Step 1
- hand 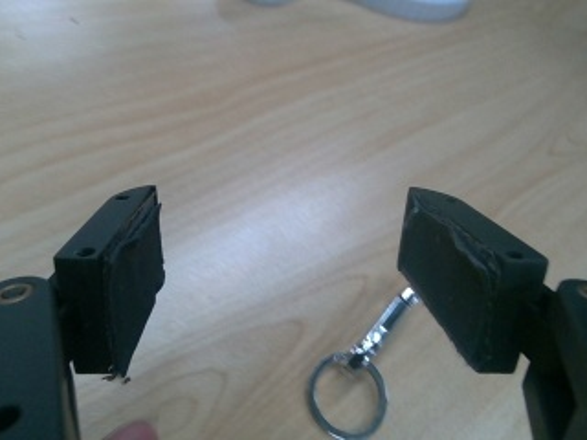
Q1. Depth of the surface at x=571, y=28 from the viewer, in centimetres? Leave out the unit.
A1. 41.2

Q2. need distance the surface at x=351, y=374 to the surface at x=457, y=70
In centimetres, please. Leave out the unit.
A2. 25.0

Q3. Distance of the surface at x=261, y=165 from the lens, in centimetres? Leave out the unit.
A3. 20.3

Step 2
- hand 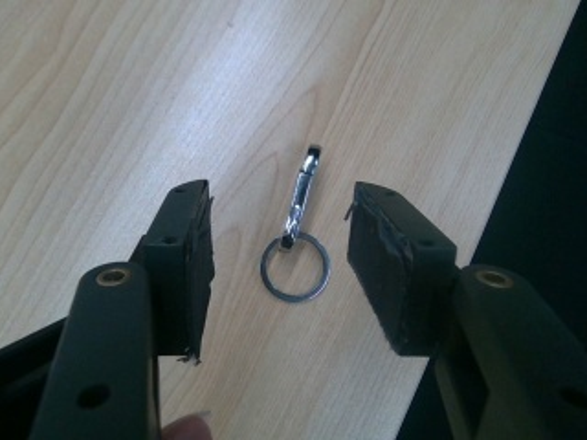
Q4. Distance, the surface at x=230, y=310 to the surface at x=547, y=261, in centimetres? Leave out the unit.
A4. 14.6

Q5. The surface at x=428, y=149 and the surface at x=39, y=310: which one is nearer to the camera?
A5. surface at x=39, y=310

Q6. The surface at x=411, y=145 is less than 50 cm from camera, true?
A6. Yep.

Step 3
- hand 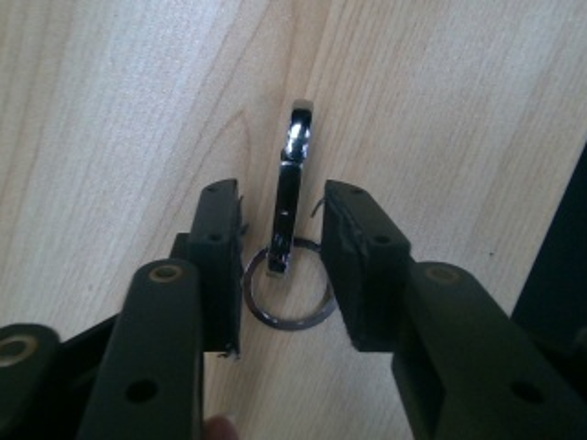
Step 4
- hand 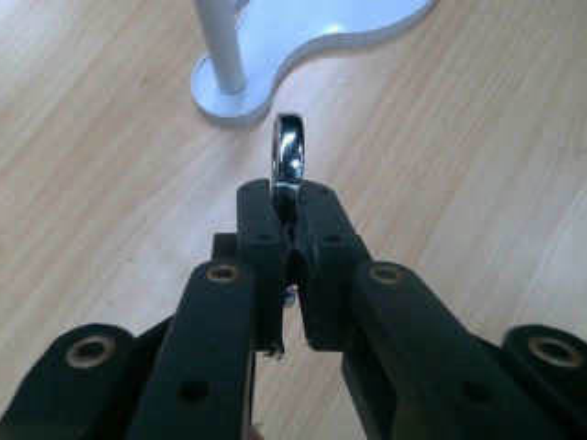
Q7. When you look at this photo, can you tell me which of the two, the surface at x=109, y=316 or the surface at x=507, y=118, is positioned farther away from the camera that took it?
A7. surface at x=507, y=118

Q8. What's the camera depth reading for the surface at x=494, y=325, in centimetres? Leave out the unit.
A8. 26.2

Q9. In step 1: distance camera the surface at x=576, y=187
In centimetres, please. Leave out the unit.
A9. 26.8

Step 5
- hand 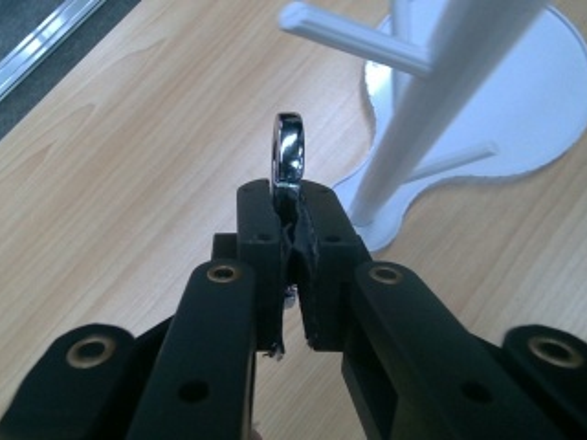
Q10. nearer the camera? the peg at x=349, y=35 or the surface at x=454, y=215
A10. peg at x=349, y=35

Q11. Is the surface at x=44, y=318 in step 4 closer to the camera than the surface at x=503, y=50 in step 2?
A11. Nope.

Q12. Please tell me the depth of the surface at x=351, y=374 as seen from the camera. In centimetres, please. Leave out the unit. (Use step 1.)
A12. 15.8

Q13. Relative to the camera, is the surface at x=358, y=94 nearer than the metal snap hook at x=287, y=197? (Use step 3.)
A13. Nope.

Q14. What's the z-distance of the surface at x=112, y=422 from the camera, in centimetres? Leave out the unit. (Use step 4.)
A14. 5.2

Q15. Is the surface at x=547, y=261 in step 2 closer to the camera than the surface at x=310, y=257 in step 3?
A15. Nope.

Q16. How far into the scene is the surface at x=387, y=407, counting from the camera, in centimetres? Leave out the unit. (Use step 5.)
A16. 7.2

